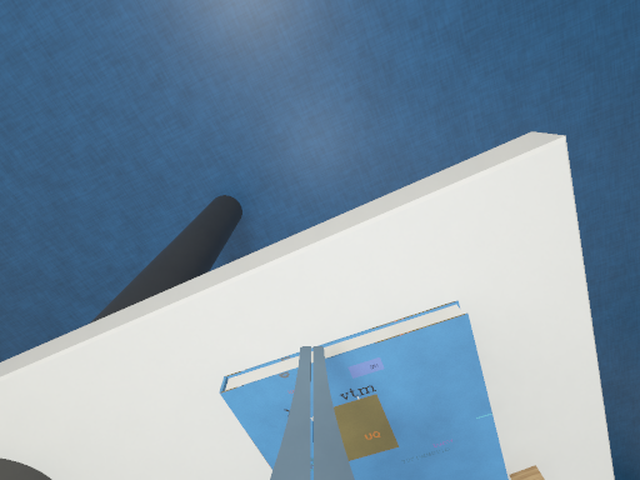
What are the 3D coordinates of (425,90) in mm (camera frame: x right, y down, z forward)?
(262, -371, 807)

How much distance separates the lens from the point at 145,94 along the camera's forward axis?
2.592 feet

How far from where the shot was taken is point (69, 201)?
88.5 cm

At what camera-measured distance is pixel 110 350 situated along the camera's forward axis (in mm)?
197

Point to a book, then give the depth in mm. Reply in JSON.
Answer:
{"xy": [388, 400], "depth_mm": 202}

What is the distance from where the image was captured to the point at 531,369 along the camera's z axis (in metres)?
0.214

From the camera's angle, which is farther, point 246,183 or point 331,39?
point 246,183

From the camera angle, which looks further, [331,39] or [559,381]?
[331,39]

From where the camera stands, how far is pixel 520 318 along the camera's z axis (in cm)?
19.8

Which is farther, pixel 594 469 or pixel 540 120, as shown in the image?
pixel 540 120

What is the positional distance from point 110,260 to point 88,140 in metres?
0.340

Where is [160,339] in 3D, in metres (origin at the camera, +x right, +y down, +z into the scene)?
(-0.096, 0.060, 0.195)

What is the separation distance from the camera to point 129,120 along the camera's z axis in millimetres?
811

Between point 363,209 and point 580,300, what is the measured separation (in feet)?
0.464

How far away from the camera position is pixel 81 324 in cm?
103.8

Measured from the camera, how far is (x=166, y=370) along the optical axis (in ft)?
0.671

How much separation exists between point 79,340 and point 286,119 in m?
0.724

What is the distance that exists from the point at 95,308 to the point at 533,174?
120.1cm
